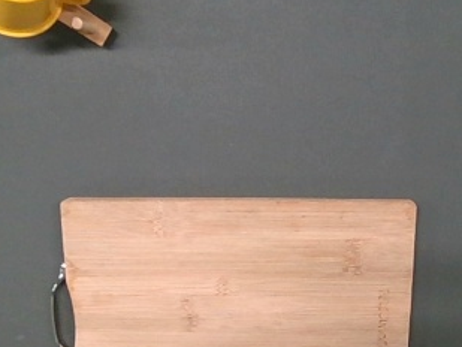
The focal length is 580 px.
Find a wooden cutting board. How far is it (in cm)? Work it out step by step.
Pixel: (232, 314)
Edges: (75, 315), (408, 315)
Size in pixels = 408 - 75 = 333 px
Physical size ≈ 32.5 cm
Depth = focal length · physical size / size in pixels = 580 · 32.5 / 333 = 56.6 cm
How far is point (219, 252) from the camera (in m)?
0.550
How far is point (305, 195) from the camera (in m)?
0.549
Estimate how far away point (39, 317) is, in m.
0.578
